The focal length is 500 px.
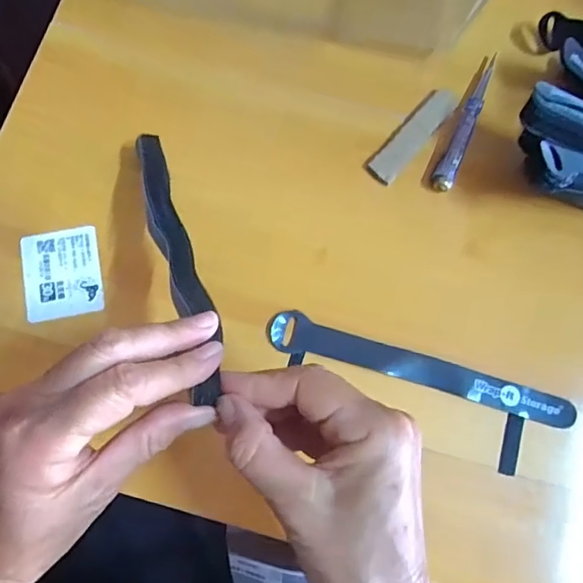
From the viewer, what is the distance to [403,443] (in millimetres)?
201

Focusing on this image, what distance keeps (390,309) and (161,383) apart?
221 mm

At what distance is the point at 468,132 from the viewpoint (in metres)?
0.36

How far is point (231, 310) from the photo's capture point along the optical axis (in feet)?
1.34

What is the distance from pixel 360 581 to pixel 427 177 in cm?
26.9

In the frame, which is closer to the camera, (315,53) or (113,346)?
(113,346)

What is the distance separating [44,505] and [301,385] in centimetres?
11.1

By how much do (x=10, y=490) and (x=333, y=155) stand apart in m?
0.31

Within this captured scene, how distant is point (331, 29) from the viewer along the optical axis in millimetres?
391

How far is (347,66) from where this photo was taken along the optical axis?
0.39 metres

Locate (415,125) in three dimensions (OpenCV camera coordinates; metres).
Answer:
(0.090, -0.121, 0.367)

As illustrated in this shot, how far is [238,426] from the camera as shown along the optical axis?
213 millimetres

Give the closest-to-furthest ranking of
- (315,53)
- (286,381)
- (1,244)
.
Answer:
1. (286,381)
2. (1,244)
3. (315,53)

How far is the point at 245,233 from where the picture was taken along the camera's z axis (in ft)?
1.34

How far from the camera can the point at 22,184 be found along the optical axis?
350 millimetres

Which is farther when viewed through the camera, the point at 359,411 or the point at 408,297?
the point at 408,297

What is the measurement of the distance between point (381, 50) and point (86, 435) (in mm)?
345

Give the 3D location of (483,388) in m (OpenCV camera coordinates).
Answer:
(0.124, 0.063, 0.326)

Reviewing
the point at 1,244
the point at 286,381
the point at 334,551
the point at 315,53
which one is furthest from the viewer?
the point at 315,53

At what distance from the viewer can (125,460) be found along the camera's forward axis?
215 millimetres

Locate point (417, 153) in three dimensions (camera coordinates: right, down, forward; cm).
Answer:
(9.1, -10.0, 36.5)

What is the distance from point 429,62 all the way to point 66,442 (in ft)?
1.18

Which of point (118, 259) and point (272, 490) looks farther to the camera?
point (118, 259)
